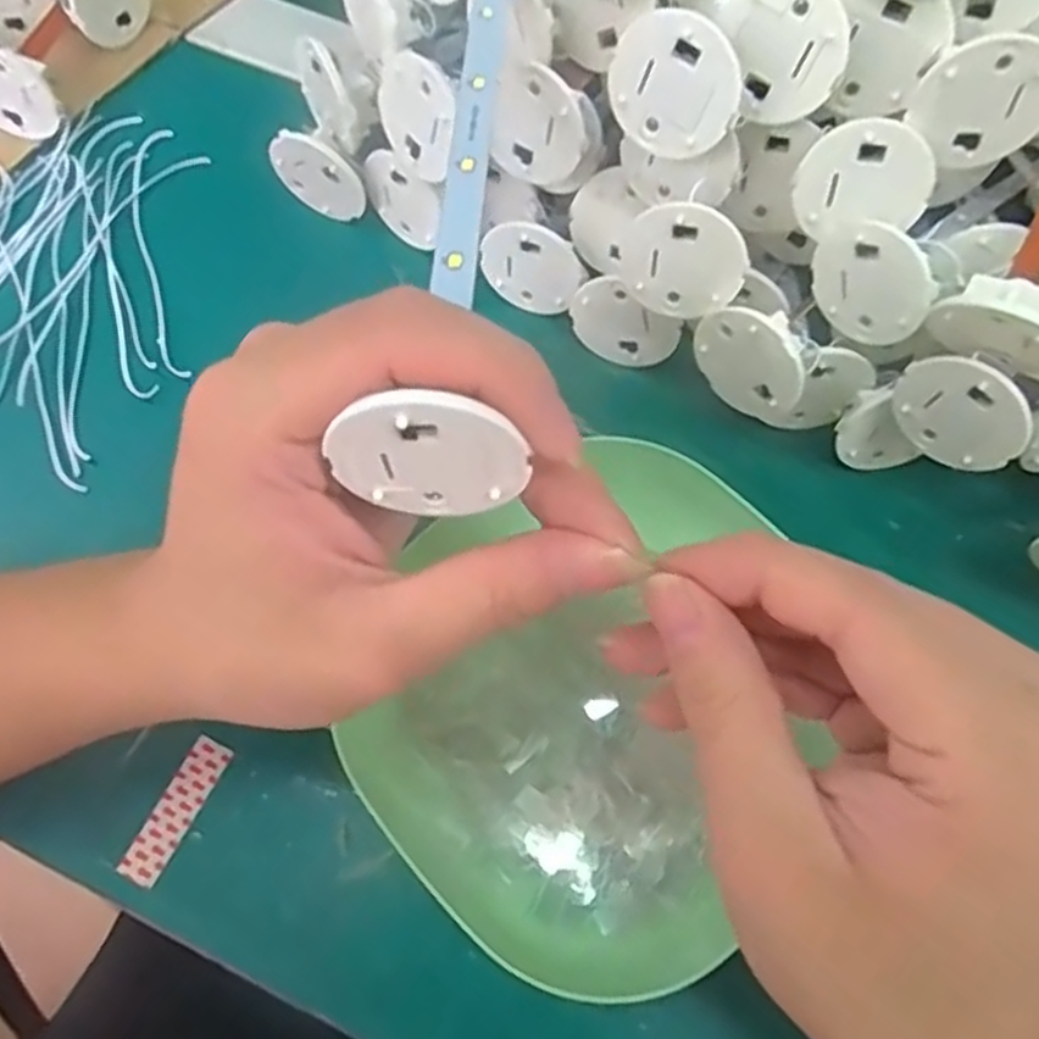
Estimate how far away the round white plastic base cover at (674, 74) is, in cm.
24.3
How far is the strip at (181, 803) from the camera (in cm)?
26.3
